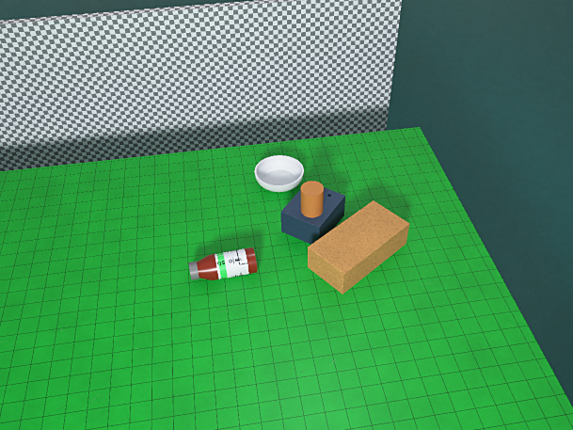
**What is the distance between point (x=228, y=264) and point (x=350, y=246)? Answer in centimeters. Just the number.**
20.5

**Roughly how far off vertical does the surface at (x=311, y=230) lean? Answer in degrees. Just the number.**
0

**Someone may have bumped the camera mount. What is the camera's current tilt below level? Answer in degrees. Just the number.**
44

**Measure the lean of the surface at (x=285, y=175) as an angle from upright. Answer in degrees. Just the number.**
89

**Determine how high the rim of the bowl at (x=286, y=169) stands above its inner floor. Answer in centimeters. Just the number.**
2.5

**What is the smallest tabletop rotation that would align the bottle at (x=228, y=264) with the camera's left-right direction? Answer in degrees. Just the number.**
13

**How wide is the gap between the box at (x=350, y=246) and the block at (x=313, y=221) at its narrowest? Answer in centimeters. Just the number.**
1.9

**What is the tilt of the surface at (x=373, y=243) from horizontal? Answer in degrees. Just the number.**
1

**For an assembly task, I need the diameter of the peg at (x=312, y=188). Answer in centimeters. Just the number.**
4.0

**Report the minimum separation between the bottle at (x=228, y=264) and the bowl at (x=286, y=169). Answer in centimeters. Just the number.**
16.3

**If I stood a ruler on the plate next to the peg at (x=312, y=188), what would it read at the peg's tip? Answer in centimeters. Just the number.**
5.1

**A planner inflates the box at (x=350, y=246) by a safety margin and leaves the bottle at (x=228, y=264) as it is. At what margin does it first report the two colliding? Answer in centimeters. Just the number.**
8.8

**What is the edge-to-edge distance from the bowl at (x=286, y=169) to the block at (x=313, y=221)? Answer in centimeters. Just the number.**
3.2

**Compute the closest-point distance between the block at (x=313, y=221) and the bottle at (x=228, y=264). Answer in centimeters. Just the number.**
8.3

